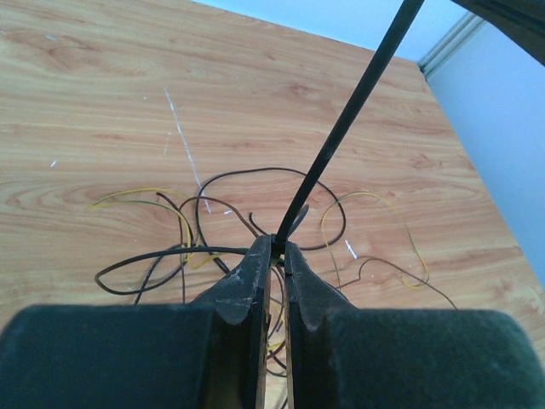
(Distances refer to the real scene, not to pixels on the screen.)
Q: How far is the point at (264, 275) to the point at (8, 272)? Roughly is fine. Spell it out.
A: Two hundred forty-five millimetres
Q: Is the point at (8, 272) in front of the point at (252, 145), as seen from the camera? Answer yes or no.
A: Yes
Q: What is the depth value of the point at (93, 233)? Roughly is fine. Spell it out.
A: Two hundred eighty-four millimetres
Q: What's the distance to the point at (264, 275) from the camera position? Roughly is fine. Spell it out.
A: One hundred three millimetres
